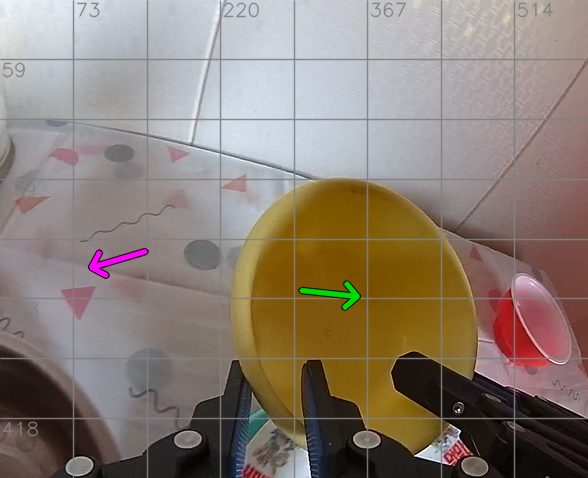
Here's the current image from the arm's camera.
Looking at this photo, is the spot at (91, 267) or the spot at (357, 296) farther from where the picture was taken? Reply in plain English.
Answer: Looks like the spot at (91, 267).
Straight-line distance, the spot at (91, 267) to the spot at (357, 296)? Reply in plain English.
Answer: Somewhere around 19.3 centimeters.
